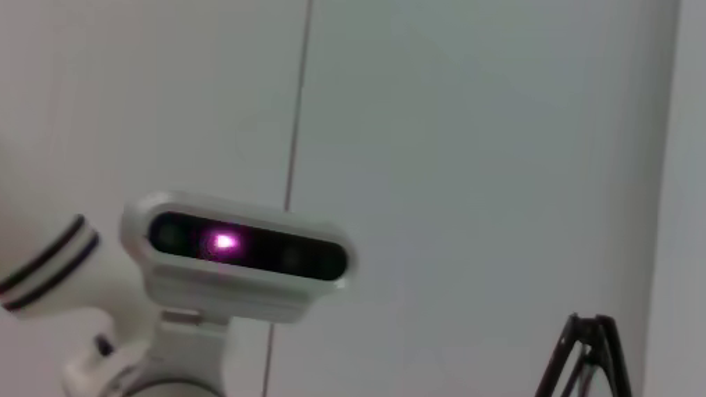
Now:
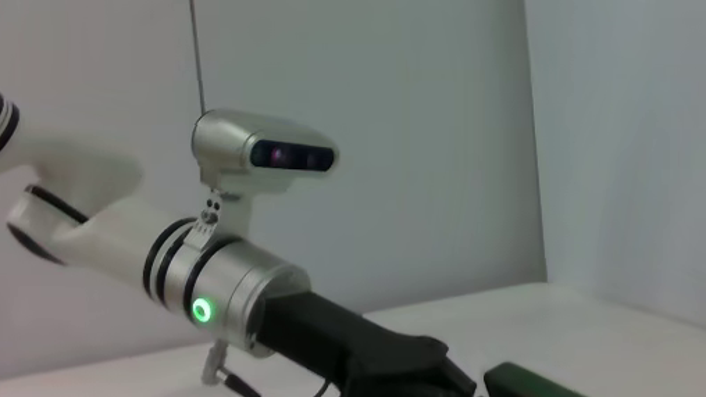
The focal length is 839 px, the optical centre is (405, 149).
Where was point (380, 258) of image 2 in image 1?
out of view
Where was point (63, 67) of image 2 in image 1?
[150, 169]
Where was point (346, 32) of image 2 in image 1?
[450, 178]
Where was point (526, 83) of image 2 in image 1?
[645, 267]
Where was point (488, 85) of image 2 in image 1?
[600, 261]
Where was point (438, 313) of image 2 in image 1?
out of view
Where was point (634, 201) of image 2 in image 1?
out of view
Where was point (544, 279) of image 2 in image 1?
out of view
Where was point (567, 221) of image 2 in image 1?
out of view
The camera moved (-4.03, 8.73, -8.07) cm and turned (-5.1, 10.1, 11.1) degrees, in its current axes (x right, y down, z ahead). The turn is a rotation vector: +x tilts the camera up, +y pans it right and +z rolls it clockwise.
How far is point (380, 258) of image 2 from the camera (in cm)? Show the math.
Match in image 1: out of view, so can't triangulate
Depth by eye: about 94.7 cm
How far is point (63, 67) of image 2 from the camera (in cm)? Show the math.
Match in image 1: (150, 169)
Lens distortion: small
Corrected for the turn = (150, 169) rotated by (5.1, -10.1, -11.1) degrees = (-19, 161)
Disparity in y = 161 - 67 = 94 px
Pixels from centre = 161 - 149 = 12 px
Depth = (focal length * move down - pixels from centre * move ahead) / disparity = (839 * 8.73 - 12 * (-8.07)) / 94 = (7324.47 - (-96.84)) / 94 = 7421.31 / 94 = 79.0 cm
